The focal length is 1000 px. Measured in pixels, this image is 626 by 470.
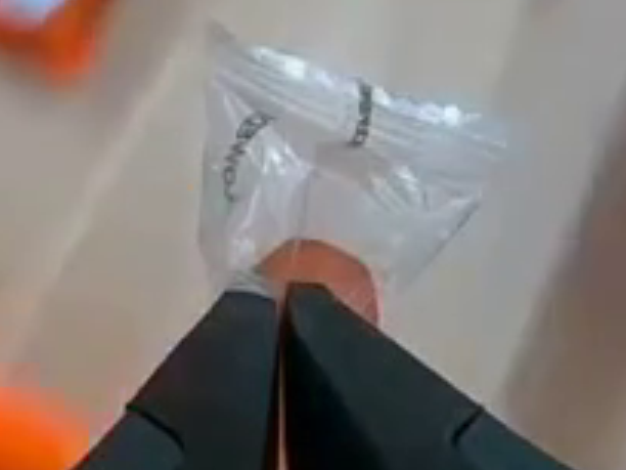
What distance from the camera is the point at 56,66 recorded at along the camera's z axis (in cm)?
28.5

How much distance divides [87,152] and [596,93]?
17.0 centimetres

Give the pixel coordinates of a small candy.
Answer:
[326,185]

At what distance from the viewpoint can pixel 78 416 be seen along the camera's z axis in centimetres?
28.1

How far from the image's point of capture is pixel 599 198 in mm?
335

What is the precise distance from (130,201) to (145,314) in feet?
0.11

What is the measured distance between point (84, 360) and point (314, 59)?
119mm

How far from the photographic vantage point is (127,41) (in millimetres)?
303

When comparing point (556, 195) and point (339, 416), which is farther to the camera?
point (556, 195)

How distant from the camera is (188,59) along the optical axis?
307 mm

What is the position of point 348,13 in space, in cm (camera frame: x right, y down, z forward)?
(1.1, -7.2, 32.4)

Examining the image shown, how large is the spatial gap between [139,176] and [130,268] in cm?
2.8

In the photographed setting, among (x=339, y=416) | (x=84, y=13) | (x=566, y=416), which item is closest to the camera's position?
(x=339, y=416)

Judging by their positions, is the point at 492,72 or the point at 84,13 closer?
the point at 84,13

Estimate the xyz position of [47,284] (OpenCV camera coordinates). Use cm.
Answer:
(-7.8, 1.4, 28.4)

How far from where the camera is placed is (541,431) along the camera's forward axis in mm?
316

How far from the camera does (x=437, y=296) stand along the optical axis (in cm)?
31.5

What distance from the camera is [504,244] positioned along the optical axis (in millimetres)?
324
